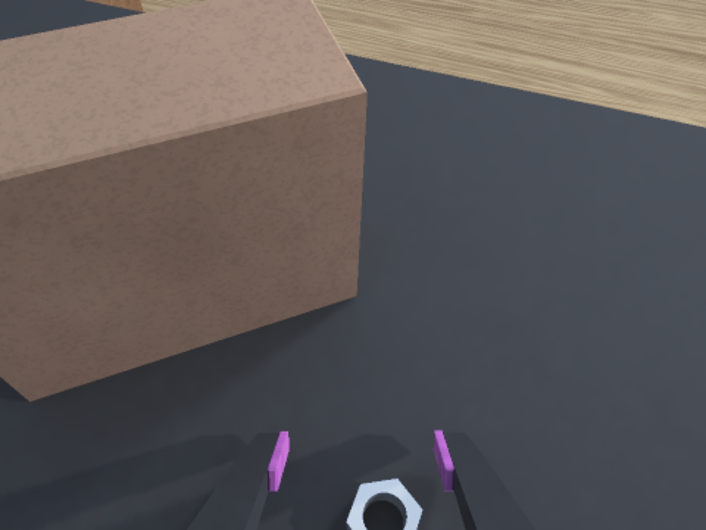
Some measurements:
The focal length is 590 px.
Please determine how far apart the box at pixel column 125, row 186 and the nut at pixel column 389, row 495 are.
~9cm
What margin of depth does the nut at pixel column 389, row 495 have over the box at pixel column 125, row 186?
~3cm
is point column 387, row 172 nearer to camera compared to point column 580, row 384
Write 1 for yes and 0 for no.
0
